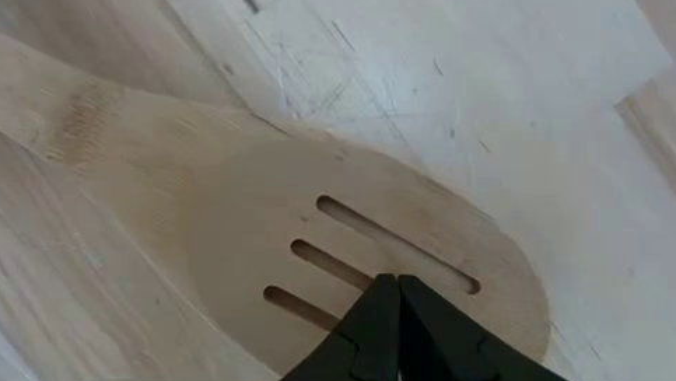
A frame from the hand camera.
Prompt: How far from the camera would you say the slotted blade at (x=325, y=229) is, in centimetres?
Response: 11.0 cm

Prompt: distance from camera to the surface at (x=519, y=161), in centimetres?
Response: 11.4 cm

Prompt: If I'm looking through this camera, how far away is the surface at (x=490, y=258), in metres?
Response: 0.111 m

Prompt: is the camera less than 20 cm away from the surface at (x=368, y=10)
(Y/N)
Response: Y

